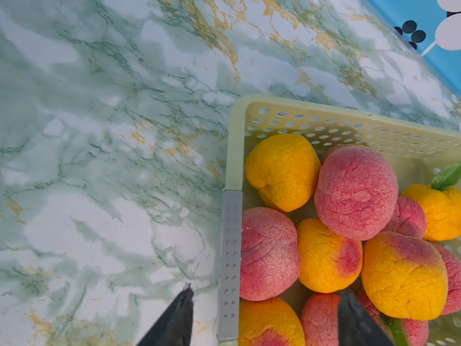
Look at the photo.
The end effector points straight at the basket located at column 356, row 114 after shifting 8.3 cm right and 2.4 cm up.
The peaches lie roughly 9.7 cm from the fingertips.
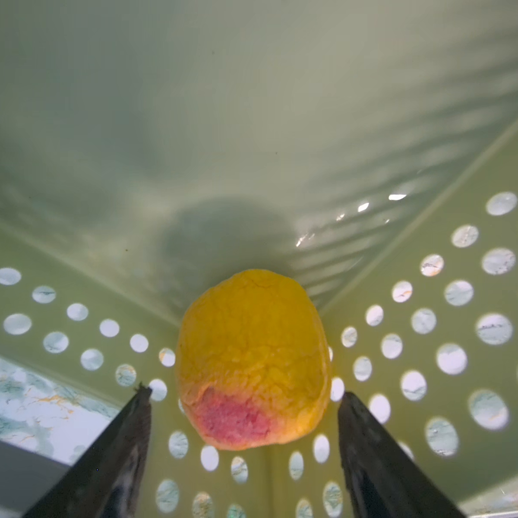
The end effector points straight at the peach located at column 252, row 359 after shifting 0.5 cm right and 0.4 cm up.
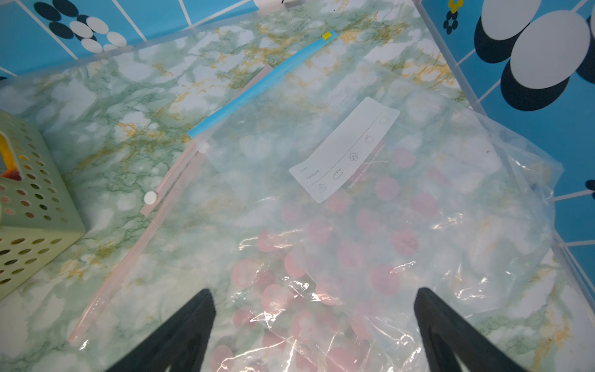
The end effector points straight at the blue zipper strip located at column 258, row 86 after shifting 8.0 cm left and 6.8 cm up.
